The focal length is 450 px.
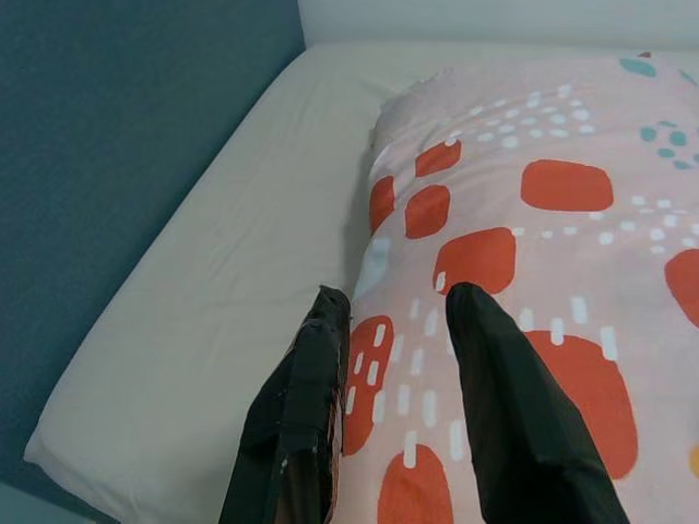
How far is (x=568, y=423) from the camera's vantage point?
6.5cm

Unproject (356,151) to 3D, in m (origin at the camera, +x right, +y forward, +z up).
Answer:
(0.005, 0.661, 0.163)

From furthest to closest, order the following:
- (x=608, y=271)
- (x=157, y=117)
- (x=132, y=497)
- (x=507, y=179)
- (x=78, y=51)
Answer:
(x=157, y=117), (x=78, y=51), (x=132, y=497), (x=507, y=179), (x=608, y=271)

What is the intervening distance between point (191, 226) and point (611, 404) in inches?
20.80

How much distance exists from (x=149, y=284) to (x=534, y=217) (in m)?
0.44

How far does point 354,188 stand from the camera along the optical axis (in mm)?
606

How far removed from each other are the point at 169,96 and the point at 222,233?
0.664ft

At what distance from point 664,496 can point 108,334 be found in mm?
507

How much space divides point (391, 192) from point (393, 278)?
101 mm

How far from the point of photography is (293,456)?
2.42 inches

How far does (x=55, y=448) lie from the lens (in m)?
0.42

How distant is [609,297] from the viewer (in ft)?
0.78

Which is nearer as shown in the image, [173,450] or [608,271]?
[608,271]

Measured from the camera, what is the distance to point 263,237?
1.858ft

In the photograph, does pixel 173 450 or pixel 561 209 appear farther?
pixel 173 450

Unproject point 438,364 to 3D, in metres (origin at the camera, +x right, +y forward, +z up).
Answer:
(0.047, 0.242, -0.056)

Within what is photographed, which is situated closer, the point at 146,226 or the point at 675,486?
the point at 675,486

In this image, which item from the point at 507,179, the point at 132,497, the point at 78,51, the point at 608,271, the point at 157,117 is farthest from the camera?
the point at 157,117

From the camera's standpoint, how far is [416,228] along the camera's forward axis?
13.17 inches

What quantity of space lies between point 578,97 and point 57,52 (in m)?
0.50

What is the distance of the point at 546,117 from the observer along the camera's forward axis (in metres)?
0.37

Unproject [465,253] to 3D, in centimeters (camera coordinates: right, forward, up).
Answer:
(7.3, 28.8, 0.4)

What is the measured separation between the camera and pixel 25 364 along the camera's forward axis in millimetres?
460
